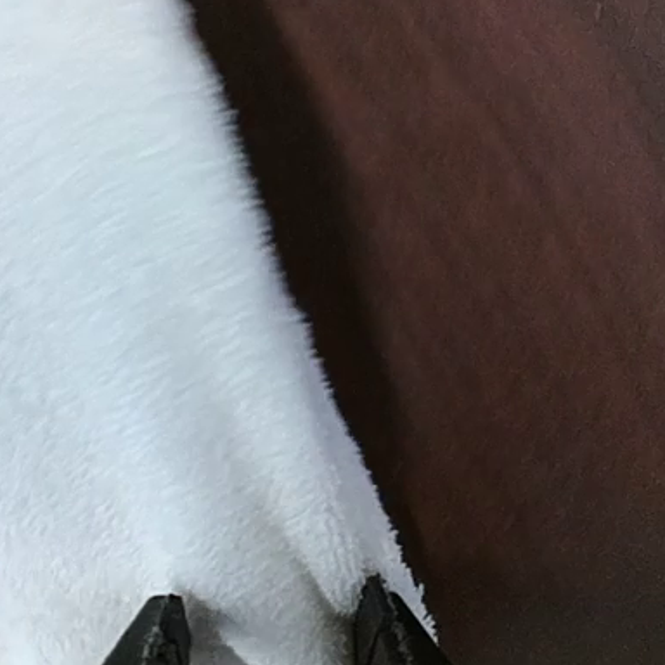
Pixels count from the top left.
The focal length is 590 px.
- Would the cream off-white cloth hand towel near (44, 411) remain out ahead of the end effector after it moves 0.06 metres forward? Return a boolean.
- false
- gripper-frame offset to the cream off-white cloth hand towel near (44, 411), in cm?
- left 4.3 centimetres, then up 2.8 centimetres, then forward 2.4 centimetres
